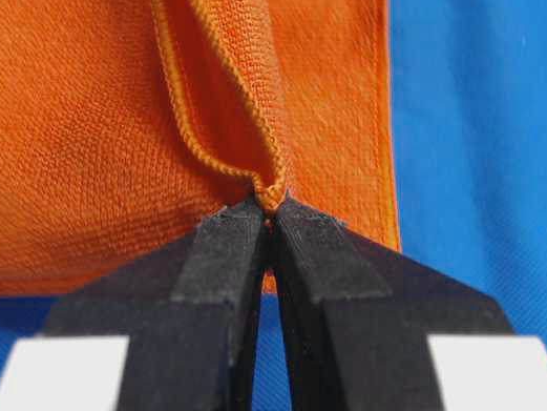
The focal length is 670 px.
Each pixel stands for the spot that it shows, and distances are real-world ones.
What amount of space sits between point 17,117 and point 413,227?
12.5 centimetres

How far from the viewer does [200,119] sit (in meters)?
0.167

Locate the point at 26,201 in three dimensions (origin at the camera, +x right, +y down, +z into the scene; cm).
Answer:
(-6.6, -0.1, 17.5)

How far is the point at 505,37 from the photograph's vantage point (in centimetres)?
23.9

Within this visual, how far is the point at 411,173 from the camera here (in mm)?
223

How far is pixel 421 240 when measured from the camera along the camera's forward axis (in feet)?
0.712

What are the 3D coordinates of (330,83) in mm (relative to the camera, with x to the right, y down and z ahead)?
(18, -39, 215)

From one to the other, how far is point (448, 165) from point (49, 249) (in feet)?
0.427

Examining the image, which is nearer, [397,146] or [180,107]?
[180,107]

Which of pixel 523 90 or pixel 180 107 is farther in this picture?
pixel 523 90

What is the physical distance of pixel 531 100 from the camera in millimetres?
232

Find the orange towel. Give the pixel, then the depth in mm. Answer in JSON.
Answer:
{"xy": [75, 139], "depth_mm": 177}

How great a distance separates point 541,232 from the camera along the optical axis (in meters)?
0.220

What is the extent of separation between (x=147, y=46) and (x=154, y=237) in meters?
0.054

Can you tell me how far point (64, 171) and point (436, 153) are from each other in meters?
0.121

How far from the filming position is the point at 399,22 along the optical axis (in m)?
0.238

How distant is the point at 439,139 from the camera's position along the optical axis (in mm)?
227
